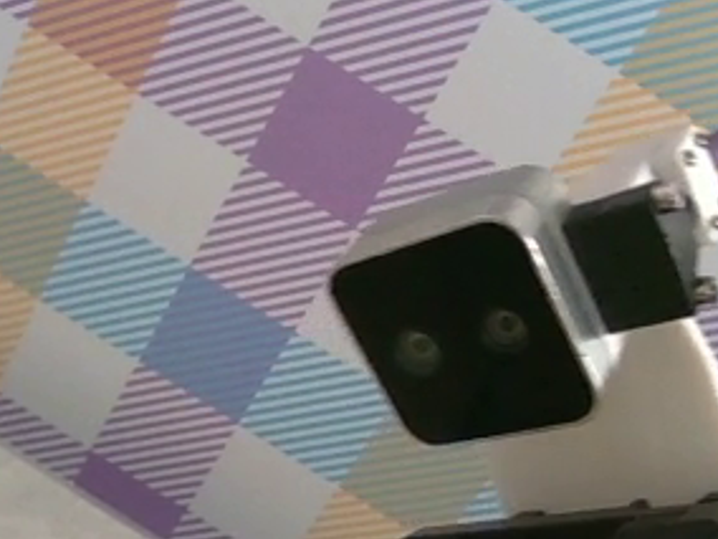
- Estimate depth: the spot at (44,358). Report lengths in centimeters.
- 75.2 centimeters.
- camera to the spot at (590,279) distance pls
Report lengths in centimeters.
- Close to 17.1 centimeters.
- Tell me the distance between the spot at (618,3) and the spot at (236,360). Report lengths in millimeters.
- That's roughly 353 millimeters.
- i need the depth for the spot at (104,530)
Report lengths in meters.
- Maybe 0.671 meters.
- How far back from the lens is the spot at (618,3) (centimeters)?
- It's about 61.6 centimeters away.
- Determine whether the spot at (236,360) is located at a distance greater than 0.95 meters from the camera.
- Nope
